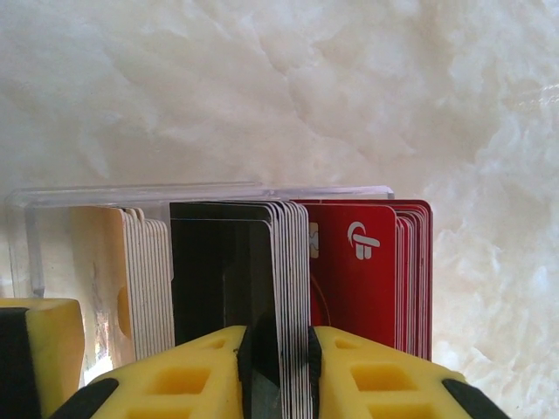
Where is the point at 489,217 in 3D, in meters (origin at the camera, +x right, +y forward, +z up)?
(0.131, 0.213, -0.003)

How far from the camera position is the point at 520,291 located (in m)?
0.230

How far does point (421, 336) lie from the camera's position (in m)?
0.092

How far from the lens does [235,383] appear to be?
0.070 metres

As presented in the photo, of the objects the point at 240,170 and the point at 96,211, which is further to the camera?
the point at 240,170

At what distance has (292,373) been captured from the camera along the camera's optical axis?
0.287 ft

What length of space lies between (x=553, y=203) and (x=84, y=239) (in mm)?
286

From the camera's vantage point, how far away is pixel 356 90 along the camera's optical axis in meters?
0.171

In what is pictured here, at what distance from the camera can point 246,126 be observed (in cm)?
15.2

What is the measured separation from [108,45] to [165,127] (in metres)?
0.036

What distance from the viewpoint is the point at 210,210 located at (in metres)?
0.092

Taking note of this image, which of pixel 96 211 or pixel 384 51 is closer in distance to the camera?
pixel 96 211

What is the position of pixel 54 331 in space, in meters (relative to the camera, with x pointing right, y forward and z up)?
(-0.047, 0.072, -0.025)

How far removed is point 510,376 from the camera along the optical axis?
233 mm

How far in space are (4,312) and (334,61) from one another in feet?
0.517

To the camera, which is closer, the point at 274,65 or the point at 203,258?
the point at 203,258

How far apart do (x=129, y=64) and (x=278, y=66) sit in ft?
0.205

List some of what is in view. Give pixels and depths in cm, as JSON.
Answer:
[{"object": "credit cards", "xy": [349, 262], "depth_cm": 9.4}]
